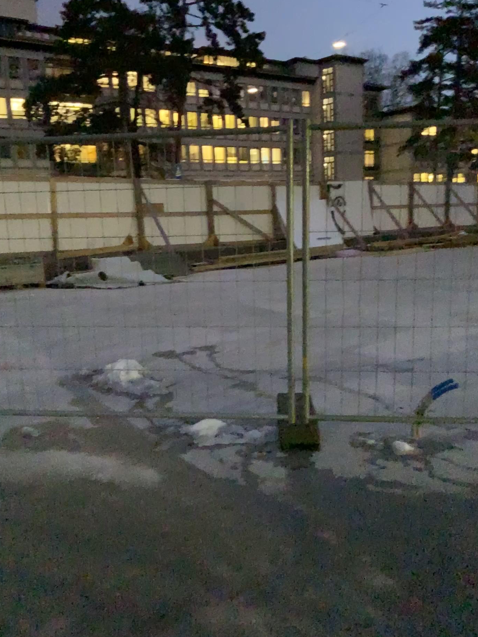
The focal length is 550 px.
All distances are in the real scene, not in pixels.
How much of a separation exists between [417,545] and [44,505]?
5.98ft

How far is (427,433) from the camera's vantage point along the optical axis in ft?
11.7

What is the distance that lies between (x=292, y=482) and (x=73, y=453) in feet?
4.48

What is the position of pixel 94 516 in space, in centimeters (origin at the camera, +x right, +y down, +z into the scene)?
(-71, 98, 274)

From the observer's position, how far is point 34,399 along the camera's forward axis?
4212 mm

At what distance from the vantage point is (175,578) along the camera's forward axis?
7.49 ft

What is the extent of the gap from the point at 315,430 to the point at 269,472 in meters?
0.57

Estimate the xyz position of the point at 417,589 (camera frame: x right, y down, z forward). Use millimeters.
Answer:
(701, 1066, 2201)

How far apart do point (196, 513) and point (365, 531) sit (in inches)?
32.1

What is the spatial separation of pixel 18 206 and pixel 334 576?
9.38ft

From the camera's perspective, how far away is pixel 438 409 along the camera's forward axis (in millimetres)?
3877

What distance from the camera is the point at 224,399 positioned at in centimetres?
422

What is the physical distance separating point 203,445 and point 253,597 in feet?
4.53

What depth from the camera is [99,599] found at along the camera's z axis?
218 centimetres

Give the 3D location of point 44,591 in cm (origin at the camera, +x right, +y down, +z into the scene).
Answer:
(-78, 110, 223)

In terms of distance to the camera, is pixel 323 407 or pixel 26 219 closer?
pixel 26 219

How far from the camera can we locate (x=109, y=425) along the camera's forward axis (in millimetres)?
3840

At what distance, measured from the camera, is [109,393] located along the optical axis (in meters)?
4.40

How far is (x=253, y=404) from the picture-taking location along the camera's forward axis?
13.5 feet
